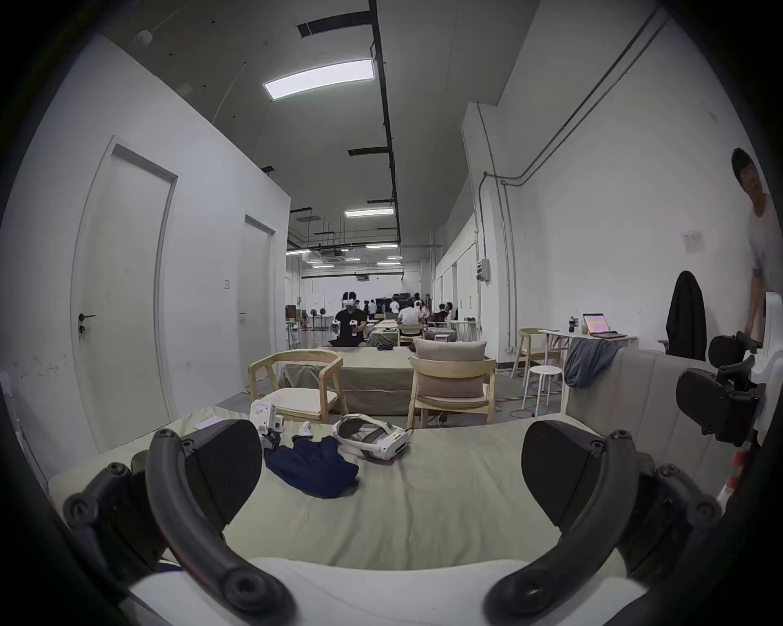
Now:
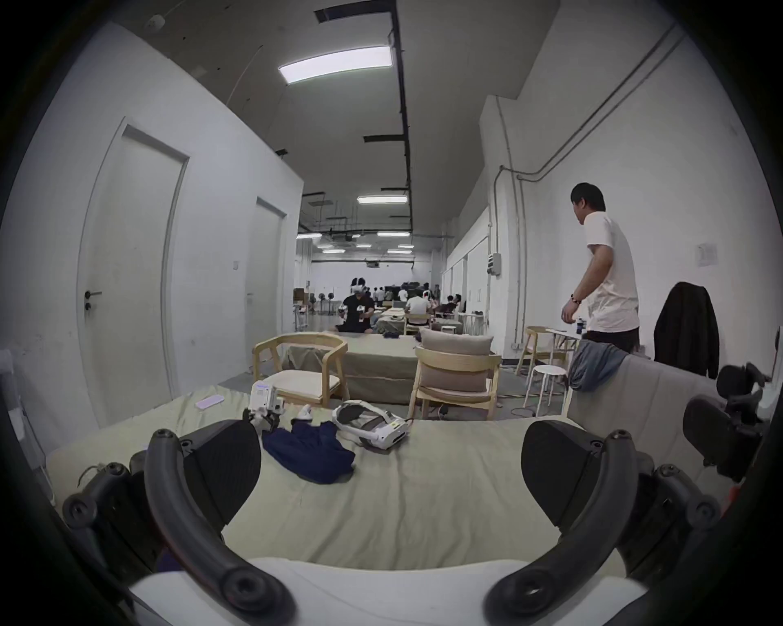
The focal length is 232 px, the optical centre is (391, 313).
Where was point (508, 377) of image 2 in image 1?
[504, 380]
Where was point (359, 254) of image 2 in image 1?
[349, 268]
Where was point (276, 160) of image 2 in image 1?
[263, 177]
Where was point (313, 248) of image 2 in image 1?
[303, 264]
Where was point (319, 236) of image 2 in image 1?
[308, 252]
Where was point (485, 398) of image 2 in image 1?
[483, 403]
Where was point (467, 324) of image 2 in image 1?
[460, 331]
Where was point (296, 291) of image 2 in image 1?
[288, 308]
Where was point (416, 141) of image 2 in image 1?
[399, 153]
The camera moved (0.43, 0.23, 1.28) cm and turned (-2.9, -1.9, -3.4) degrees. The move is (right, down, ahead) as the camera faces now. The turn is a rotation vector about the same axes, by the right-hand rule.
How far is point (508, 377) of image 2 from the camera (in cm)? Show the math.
Same point in image 1: (504, 380)
Lens distortion: too large to triangulate
Depth ≈ 280.2 cm
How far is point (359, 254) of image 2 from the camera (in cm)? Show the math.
Same point in image 1: (349, 268)
Lens distortion: small
With the camera's turn undone = (349, 268) rotated by (2.9, 1.9, 3.4) degrees = (360, 254)
Shift in x = 360 − 359 = 1 px, too small to triangulate
Depth ≈ 793.0 cm
